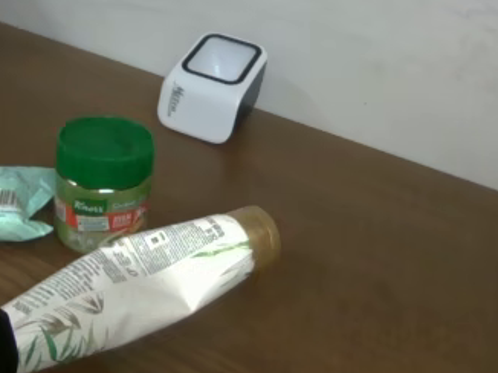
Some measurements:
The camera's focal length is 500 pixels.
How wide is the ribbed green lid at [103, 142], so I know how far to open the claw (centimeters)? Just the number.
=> 6.2
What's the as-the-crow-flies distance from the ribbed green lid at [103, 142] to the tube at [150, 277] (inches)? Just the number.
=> 3.9
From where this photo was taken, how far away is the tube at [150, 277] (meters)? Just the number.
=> 0.300
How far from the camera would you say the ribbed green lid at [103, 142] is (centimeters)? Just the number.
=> 33.6
